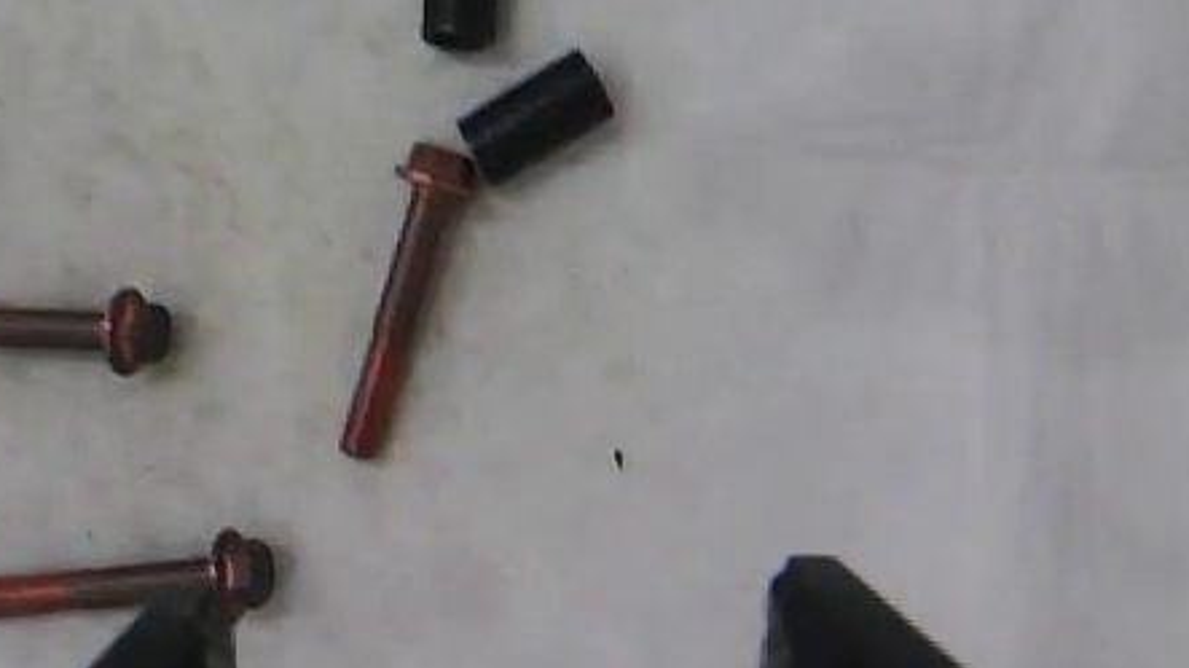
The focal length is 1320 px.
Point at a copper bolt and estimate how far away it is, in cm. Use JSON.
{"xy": [438, 173], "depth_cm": 29.9}
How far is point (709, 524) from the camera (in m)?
0.300
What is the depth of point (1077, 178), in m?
0.298
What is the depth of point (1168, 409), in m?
0.292
